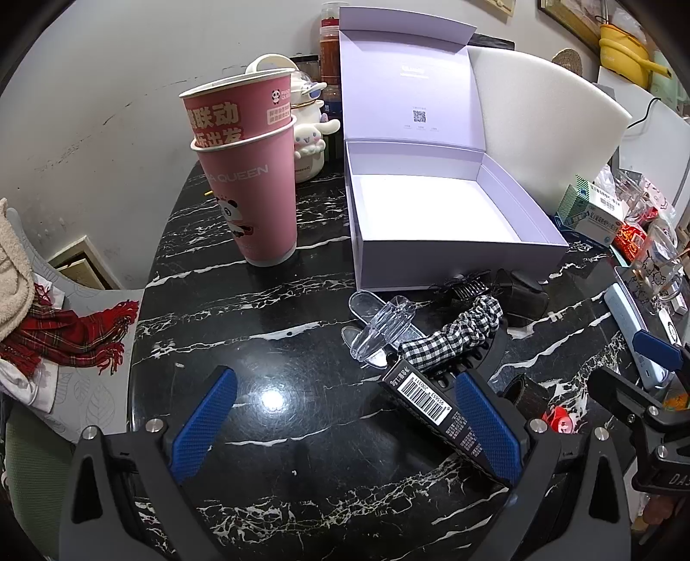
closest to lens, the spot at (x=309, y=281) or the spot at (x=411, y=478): the spot at (x=411, y=478)
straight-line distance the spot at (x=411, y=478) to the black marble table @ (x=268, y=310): 0.176 m
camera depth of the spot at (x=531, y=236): 0.259 m
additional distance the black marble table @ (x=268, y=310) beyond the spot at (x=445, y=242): 0.030 m
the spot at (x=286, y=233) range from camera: 0.237 m
